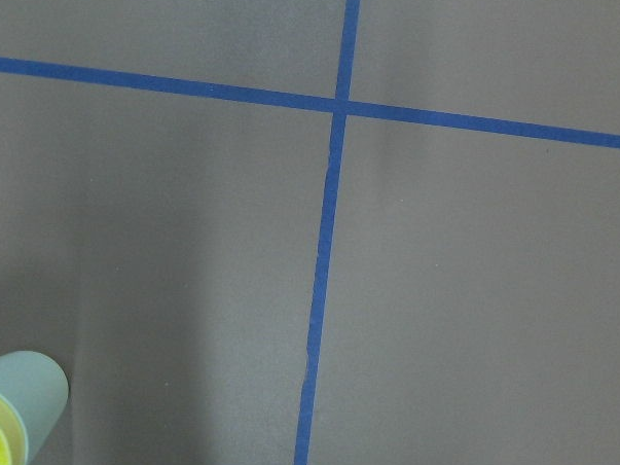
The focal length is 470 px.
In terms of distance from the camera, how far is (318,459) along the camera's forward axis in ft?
1.188

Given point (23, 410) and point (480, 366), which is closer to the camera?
point (23, 410)

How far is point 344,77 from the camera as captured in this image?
0.343 metres

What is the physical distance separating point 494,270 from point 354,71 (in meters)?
0.183

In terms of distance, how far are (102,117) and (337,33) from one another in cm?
17.7

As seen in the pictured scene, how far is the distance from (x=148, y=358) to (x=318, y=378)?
125 millimetres

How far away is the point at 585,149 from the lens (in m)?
0.364

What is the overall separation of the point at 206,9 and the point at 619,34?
1.016 ft

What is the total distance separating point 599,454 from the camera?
38.4 cm

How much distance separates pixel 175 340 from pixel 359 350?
5.37 inches

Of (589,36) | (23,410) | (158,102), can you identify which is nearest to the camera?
(23,410)

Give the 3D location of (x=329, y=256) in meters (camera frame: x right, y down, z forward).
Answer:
(0.014, 0.018, 0.352)

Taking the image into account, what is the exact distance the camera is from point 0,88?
321mm

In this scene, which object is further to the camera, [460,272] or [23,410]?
[460,272]

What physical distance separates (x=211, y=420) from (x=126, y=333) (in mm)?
89

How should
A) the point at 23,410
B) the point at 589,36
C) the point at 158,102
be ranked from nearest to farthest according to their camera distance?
1. the point at 23,410
2. the point at 158,102
3. the point at 589,36

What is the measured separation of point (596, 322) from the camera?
0.376m

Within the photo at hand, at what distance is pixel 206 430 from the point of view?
1.154ft

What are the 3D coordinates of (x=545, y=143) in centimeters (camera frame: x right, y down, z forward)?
(17.9, -6.8, 36.1)

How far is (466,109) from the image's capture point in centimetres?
35.4

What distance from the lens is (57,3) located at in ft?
1.053

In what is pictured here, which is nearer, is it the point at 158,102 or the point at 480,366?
the point at 158,102

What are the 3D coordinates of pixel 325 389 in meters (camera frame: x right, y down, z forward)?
(0.012, 0.118, 0.359)
